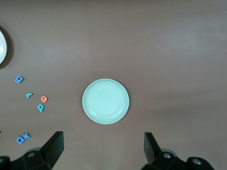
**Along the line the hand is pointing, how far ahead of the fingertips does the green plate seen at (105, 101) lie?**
Something like 0.433 m.

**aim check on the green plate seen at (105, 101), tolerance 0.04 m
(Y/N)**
N

